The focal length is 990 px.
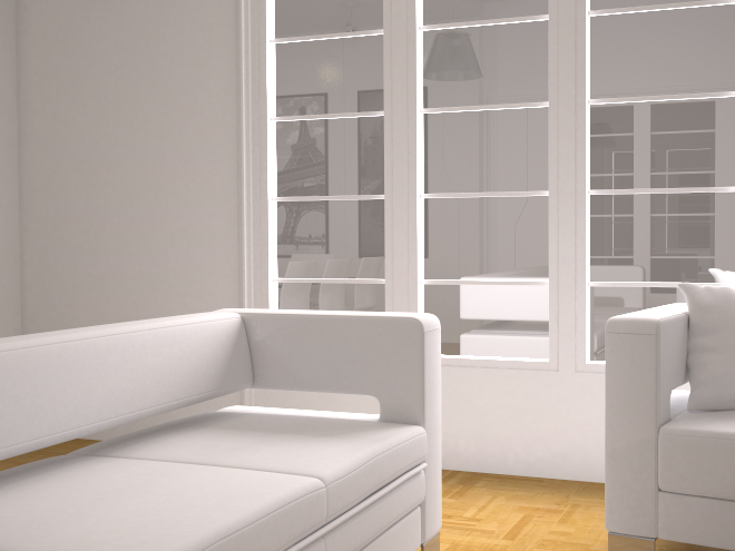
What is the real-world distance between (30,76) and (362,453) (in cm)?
376

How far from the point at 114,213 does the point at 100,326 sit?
8.78 ft

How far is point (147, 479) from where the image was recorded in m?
2.38

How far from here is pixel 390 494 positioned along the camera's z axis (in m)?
2.85

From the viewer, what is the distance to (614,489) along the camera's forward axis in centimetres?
322

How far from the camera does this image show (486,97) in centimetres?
458

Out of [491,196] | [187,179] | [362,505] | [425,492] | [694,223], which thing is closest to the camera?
[362,505]

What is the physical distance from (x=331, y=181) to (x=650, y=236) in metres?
1.57

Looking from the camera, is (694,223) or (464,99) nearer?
(694,223)

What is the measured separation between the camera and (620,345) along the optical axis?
3187 millimetres

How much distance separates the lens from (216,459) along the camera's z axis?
8.56ft

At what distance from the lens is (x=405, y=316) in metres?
3.15

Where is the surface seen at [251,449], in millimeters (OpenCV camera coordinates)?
(-318, 475, 2711)

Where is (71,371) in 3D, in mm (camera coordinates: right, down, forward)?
(-751, 244, 2534)

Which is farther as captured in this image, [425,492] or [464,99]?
[464,99]

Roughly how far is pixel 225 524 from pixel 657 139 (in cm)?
296

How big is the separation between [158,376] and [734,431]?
1749 millimetres

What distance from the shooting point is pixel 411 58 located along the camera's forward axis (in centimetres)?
466

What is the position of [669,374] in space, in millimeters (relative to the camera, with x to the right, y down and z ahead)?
(998, 327, 3234)

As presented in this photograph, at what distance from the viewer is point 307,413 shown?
339 cm

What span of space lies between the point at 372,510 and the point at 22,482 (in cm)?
92

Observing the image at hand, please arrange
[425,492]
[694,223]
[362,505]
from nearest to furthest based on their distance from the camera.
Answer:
[362,505]
[425,492]
[694,223]
